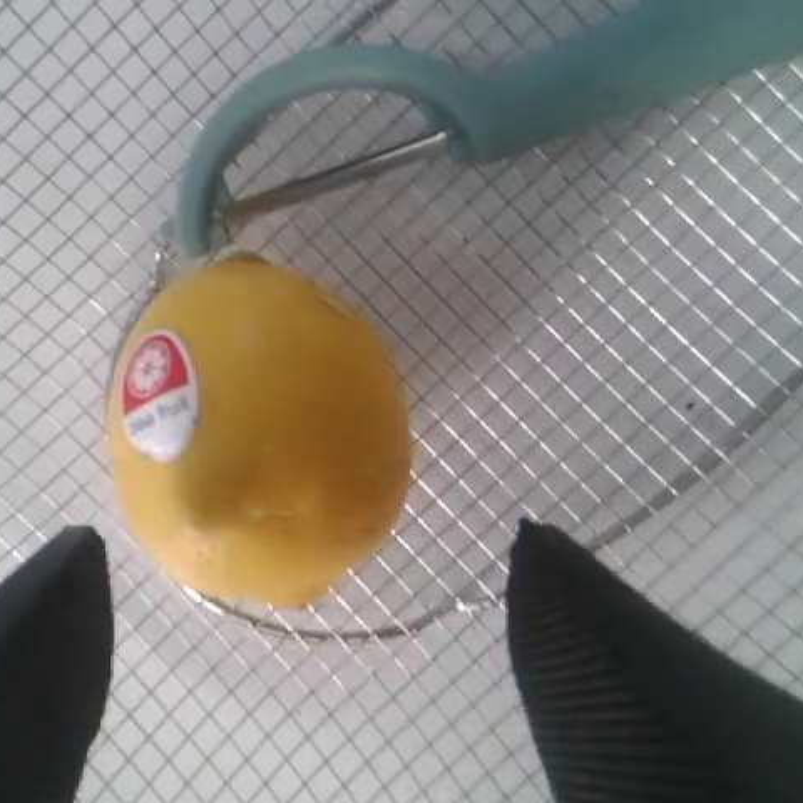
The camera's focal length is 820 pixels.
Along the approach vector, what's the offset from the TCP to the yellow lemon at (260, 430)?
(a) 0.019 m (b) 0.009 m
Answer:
a
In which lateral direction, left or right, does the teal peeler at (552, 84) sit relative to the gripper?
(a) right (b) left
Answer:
a
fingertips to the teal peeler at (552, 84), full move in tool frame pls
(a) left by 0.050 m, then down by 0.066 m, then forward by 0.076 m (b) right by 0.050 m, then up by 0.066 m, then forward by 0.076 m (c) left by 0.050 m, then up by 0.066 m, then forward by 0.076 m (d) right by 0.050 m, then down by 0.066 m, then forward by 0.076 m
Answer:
b
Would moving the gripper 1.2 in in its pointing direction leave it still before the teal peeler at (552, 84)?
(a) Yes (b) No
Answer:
a
